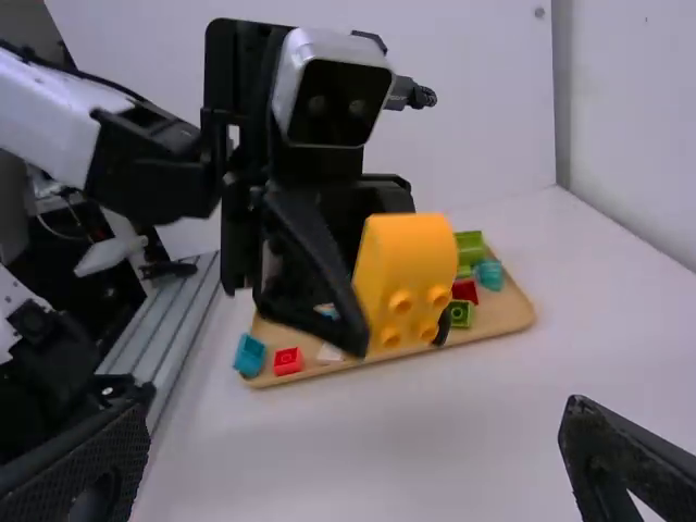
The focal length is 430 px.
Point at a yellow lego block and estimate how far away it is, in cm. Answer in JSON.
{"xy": [405, 274], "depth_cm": 14.3}
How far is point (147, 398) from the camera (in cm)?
51.0
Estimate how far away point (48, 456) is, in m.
0.068
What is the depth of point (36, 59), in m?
0.264
